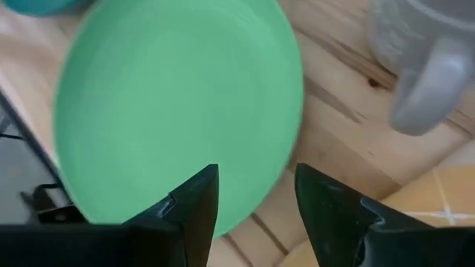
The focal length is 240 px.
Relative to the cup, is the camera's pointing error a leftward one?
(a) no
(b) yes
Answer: b
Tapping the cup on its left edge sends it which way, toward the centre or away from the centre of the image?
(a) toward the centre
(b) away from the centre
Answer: b
